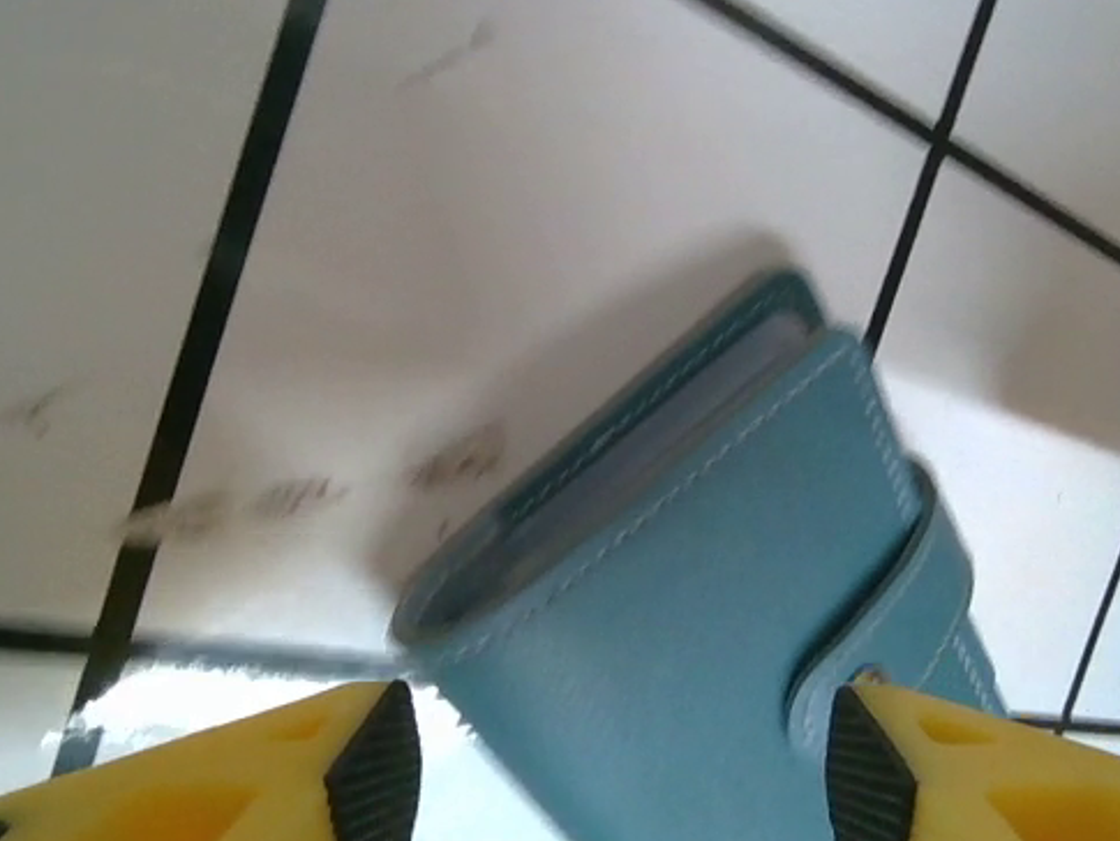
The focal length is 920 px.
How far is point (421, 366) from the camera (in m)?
0.115
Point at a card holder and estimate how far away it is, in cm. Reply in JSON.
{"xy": [647, 627], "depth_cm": 12.0}
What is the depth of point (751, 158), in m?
0.134
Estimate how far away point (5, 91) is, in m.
0.088
